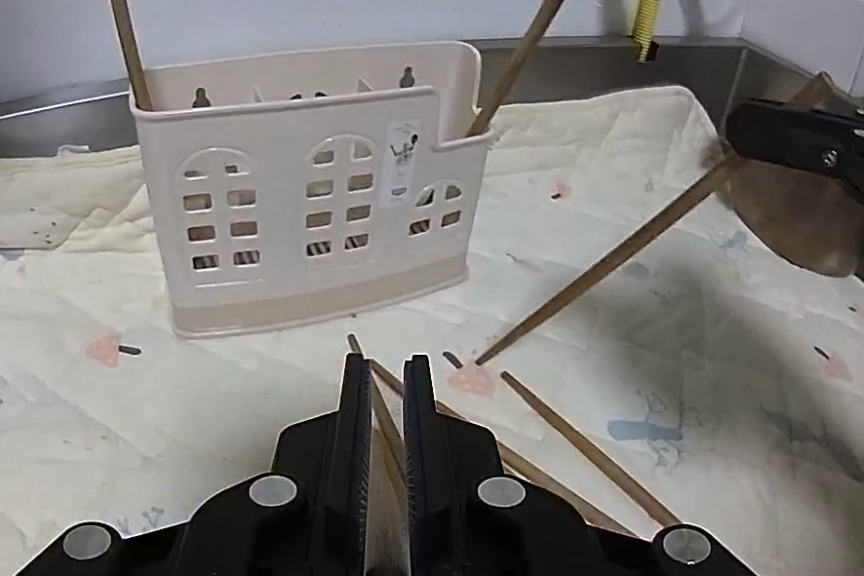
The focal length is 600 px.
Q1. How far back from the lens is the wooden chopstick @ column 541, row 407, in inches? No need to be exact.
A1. 12

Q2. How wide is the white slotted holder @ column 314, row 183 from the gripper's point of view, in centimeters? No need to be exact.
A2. 18

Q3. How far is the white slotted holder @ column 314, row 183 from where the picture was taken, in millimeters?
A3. 301

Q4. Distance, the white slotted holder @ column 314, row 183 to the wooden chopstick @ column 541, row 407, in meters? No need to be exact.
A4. 0.17

